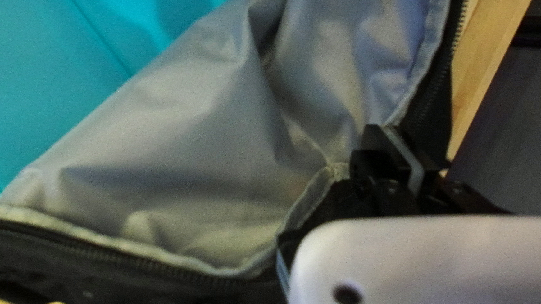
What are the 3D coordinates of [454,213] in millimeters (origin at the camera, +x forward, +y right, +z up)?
(112, 61, -20)

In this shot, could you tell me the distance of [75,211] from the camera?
0.411 feet

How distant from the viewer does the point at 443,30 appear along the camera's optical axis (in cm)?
13.9

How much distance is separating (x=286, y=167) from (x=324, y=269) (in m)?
0.093

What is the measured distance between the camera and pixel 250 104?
15.4cm

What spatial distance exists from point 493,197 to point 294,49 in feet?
1.430

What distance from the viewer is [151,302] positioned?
130 millimetres

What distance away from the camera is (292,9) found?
0.524ft

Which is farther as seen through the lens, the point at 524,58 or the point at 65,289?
the point at 524,58

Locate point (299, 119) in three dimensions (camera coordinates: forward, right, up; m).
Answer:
(0.176, 0.015, 0.018)

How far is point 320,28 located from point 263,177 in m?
0.079

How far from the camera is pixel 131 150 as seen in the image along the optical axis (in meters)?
0.135

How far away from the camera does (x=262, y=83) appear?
15.7 centimetres

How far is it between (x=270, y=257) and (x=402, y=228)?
2.32 inches

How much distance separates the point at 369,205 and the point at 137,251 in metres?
0.088

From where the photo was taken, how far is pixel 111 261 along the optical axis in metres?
0.117

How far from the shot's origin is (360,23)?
0.510 ft

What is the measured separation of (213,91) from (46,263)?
94 millimetres

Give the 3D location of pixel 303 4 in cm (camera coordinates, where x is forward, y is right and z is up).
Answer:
(15.7, 1.6, 7.2)

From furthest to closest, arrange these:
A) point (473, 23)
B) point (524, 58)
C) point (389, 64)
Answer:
point (524, 58), point (473, 23), point (389, 64)

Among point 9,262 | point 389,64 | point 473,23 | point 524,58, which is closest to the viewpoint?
point 9,262

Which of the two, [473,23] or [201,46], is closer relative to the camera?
[201,46]

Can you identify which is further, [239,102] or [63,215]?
[239,102]
